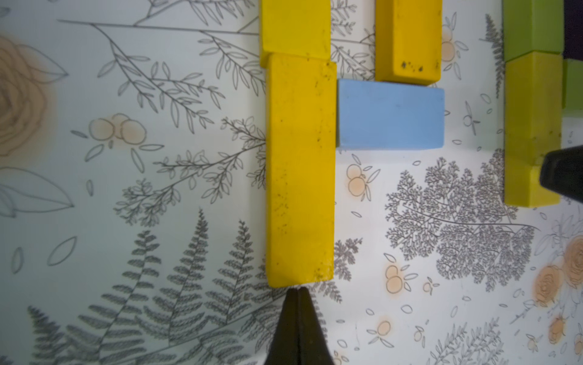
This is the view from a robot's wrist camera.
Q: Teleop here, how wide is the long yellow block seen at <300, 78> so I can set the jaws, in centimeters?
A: 3.0 cm
